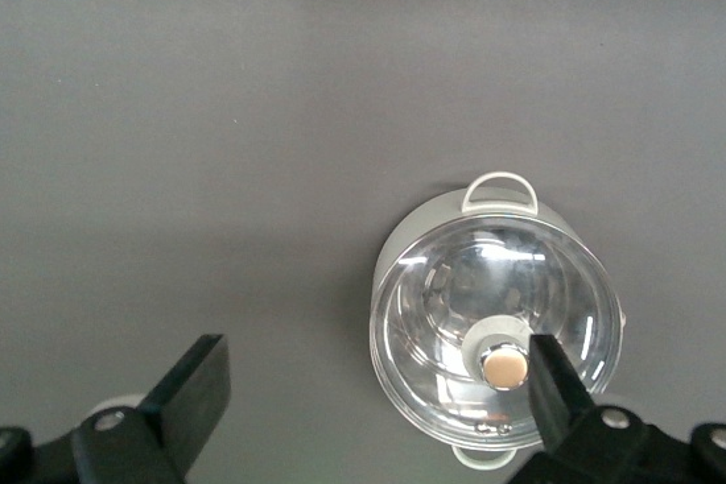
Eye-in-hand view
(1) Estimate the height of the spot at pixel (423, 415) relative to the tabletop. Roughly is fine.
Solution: 5 inches.
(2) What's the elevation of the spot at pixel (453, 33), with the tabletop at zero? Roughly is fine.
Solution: 0 inches.
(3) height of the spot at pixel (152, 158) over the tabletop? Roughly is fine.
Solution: 0 inches.
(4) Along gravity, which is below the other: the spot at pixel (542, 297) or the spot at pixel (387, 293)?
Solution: The spot at pixel (542, 297).
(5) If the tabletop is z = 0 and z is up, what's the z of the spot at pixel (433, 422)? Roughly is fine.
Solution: 5 inches.
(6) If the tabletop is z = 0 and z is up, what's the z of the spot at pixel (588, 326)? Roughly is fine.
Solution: 3 inches.
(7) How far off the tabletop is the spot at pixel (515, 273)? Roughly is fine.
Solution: 1 inch.
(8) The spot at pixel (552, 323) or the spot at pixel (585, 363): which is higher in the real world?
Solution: The spot at pixel (585, 363).
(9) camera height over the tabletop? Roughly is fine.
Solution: 23 inches.
